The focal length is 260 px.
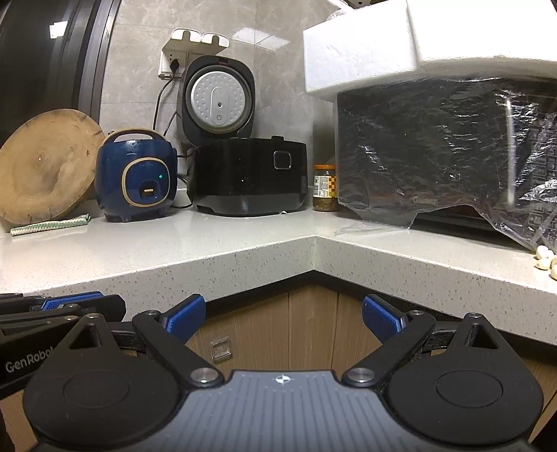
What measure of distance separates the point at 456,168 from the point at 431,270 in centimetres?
18.7

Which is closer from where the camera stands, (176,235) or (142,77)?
(176,235)

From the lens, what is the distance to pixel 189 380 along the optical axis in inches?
2.05

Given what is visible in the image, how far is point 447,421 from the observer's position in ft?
0.109

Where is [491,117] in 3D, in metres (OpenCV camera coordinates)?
(0.296, -0.156, 0.258)

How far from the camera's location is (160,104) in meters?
0.722

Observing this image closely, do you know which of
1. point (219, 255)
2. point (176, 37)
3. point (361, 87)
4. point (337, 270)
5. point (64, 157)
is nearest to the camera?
point (219, 255)

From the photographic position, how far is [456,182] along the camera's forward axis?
327mm

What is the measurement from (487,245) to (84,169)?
88.0cm

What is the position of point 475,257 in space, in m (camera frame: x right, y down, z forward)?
(0.238, 0.037, 0.253)

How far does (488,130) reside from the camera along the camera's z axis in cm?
26.7

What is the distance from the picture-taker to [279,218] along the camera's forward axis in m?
0.547

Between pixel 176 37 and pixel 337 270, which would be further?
pixel 176 37

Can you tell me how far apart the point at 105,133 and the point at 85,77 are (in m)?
0.252

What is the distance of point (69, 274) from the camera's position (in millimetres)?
205

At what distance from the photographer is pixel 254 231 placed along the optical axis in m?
0.421

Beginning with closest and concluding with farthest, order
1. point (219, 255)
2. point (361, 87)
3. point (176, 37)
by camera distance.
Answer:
point (219, 255)
point (361, 87)
point (176, 37)

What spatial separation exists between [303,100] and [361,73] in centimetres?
36.8

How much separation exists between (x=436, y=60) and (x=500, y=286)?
315 millimetres

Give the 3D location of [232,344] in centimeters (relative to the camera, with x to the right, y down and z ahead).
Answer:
(-6.2, 15.7, 32.5)

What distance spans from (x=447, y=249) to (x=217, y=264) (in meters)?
0.290

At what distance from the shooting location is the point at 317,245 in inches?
14.61

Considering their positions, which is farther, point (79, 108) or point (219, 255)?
point (79, 108)
